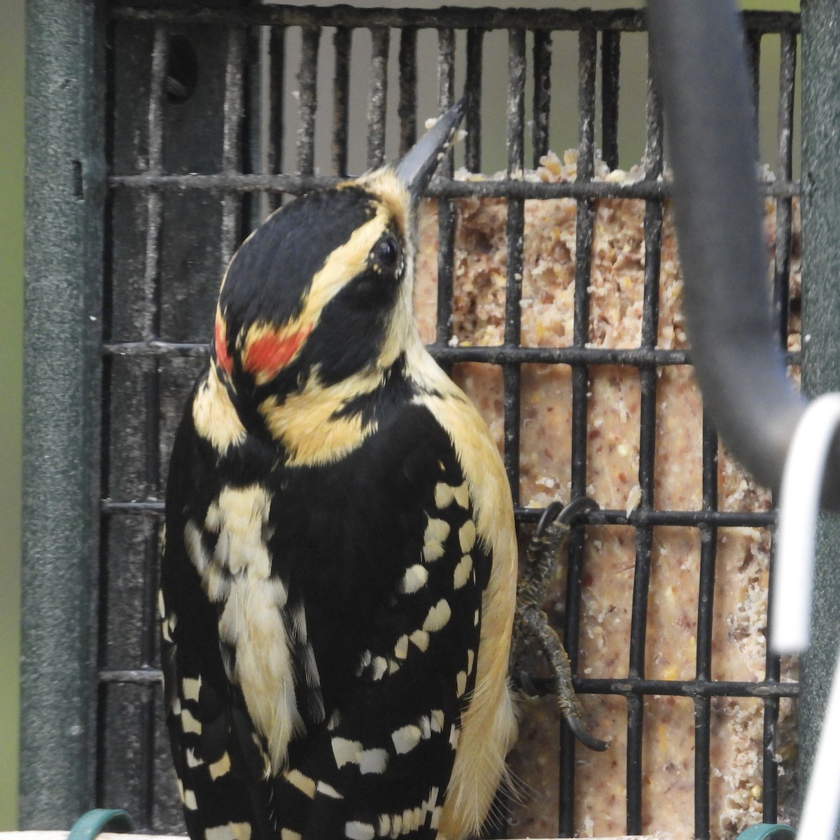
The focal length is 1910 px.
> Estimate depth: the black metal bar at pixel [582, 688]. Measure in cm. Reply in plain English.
34.2 cm from the camera.
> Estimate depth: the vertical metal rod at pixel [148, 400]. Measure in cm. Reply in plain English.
34.4 cm from the camera.
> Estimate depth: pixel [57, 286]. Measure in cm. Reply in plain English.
33.7 cm from the camera.
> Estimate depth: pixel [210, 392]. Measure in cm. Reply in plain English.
32.6 cm from the camera.
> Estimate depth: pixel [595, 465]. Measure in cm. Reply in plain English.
34.3 cm from the camera.
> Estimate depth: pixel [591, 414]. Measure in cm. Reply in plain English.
34.1 cm from the camera.
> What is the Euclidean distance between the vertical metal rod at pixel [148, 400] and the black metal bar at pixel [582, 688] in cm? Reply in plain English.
9.4 cm
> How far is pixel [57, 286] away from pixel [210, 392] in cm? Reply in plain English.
The distance is about 3.6 cm.
